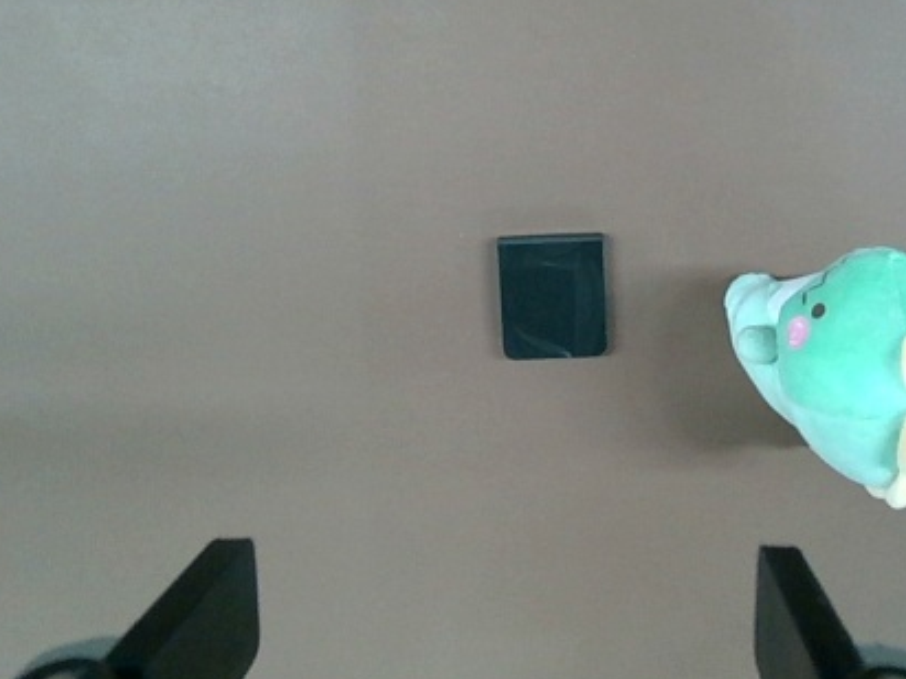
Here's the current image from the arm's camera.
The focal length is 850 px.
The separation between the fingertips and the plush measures 293 mm.
